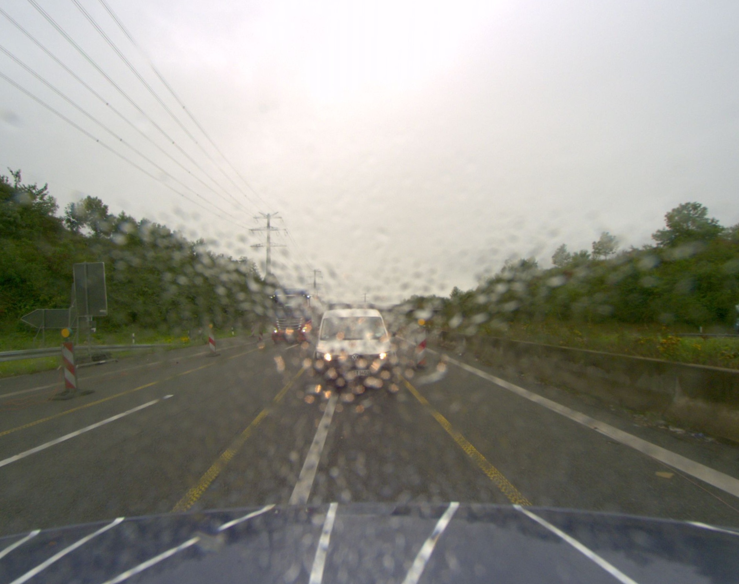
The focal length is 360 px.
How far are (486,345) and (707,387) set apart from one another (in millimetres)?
7863

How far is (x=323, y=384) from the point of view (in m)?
7.13

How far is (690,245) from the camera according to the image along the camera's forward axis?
59.4m

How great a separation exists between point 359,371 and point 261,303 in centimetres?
6292

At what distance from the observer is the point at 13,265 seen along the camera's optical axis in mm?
24906

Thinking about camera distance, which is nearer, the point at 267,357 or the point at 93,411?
the point at 93,411

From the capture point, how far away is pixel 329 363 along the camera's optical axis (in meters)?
7.52

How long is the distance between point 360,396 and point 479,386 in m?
2.97

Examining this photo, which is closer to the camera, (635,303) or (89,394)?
(89,394)

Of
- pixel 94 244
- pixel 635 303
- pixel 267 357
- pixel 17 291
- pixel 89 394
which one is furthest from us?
pixel 635 303

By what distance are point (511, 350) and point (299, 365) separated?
6.93 meters

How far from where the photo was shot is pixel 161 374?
10915 mm

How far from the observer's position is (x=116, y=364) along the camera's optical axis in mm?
13410

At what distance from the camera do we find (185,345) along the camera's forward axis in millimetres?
22259

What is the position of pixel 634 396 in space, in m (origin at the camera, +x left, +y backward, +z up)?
(-4.03, -5.83, -1.64)

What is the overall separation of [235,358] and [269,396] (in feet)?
27.7

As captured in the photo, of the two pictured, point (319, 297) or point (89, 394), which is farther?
point (319, 297)

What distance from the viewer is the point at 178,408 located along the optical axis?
6437 millimetres

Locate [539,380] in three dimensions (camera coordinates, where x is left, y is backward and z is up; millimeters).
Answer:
(-3810, -8433, -2038)

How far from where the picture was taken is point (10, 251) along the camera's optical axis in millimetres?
28119

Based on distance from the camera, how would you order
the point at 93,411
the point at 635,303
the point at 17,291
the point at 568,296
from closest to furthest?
the point at 93,411, the point at 17,291, the point at 635,303, the point at 568,296

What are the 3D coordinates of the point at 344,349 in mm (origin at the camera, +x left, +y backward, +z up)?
(573, -7441, -1230)

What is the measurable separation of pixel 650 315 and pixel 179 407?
56950mm
